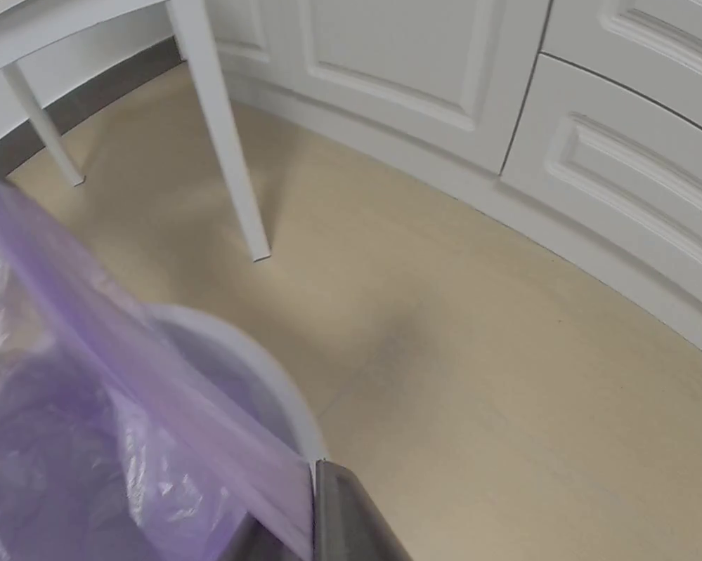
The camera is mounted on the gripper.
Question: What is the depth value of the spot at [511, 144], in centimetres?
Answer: About 43.9 centimetres.

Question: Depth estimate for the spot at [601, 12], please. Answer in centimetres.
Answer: About 26.2 centimetres.

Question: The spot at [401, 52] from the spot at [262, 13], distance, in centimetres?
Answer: About 27.5 centimetres.

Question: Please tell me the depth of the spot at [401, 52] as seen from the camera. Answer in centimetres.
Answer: About 43.9 centimetres.

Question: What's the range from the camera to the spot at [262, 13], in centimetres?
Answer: About 52.3 centimetres.

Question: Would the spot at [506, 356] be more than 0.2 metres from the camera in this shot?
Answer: Yes.

